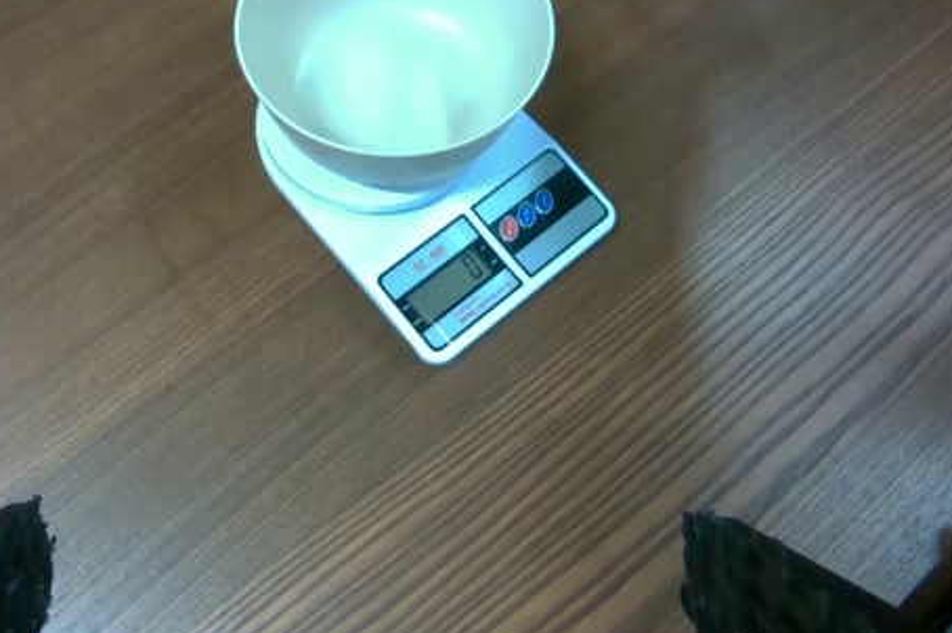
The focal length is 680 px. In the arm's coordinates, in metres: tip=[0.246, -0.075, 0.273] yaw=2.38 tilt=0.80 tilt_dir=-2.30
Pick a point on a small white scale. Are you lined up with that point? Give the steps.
Small white scale: at (451, 250)
Going straight down, the gripper lands at: (394, 544)
Gap right in the picture ≈ 0.034 m
Gap up in the picture ≈ 0.162 m
Picture right, in the arm's axes = (cos(yaw), sin(yaw)) = (cos(2.38), sin(2.38)) = (-0.724, 0.690)
Picture up, in the arm's axes = (-sin(yaw), cos(yaw)) = (-0.690, -0.724)
Move = gap right × picture right + gap up × picture up = 0.034 × (-0.724, 0.690) + 0.162 × (-0.690, -0.724) = (-0.136, -0.094) m
Target = tip + move = (0.246, -0.075) + (-0.136, -0.094) = (0.110, -0.169) m
Length of the move = √((-0.136)² + (-0.094)²) = 0.165 m
Lined up (within 0.02 m)? 0.165 ≥ 0.02, so no
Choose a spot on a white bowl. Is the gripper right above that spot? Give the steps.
White bowl: at (395, 30)
Going straight down, the gripper lands at: (394, 544)
Gap right in the picture ≈ -0.001 m
Gap up in the picture ≈ 0.302 m
Picture right, in the arm's axes = (cos(yaw), sin(yaw)) = (cos(2.38), sin(2.38)) = (-0.724, 0.690)
Picture up, in the arm's axes = (-sin(yaw), cos(yaw)) = (-0.690, -0.724)
Move = gap right × picture right + gap up × picture up = -0.001 × (-0.724, 0.690) + 0.302 × (-0.690, -0.724) = (-0.208, -0.219) m
Target = tip + move = (0.246, -0.075) + (-0.208, -0.219) = (0.038, -0.294) m
Length of the move = √((-0.208)² + (-0.219)²) = 0.302 m
Lined up (within 0.02 m)? 0.302 ≥ 0.02, so no
